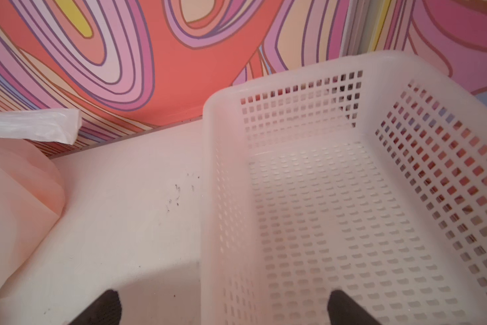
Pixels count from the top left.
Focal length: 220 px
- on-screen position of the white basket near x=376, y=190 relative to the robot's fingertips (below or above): Above.
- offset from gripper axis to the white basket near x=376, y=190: 19.9 cm right, 5.8 cm down.
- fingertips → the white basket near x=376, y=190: 28.2 cm.
